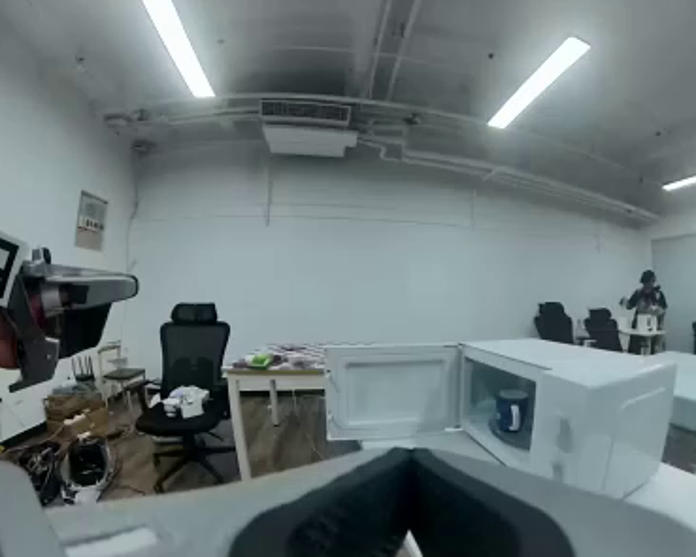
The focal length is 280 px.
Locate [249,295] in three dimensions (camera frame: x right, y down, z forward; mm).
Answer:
(-1239, 201, 3616)

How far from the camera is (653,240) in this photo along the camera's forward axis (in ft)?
11.890

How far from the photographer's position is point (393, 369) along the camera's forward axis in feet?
2.408

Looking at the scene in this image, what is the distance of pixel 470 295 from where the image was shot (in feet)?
12.070

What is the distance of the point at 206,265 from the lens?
11.930ft

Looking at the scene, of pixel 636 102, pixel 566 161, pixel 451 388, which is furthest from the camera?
pixel 566 161

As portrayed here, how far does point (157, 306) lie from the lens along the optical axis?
3.577 metres

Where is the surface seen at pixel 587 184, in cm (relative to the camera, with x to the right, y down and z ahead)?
(412.0, -181.7, 385.4)

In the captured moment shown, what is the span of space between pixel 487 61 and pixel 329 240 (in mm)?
2841

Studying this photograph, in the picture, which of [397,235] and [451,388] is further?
[397,235]

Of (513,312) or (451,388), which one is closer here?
(451,388)

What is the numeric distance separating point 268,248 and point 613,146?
18.729ft

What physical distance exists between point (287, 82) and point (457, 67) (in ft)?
6.528

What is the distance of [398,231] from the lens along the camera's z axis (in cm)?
372.8

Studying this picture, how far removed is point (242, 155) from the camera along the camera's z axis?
3772 millimetres

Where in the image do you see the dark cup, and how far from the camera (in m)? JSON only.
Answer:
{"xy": [512, 412], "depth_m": 0.558}

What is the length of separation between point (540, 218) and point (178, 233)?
5.262 metres

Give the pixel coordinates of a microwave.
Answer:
[557,416]

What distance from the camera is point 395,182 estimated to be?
3789 millimetres
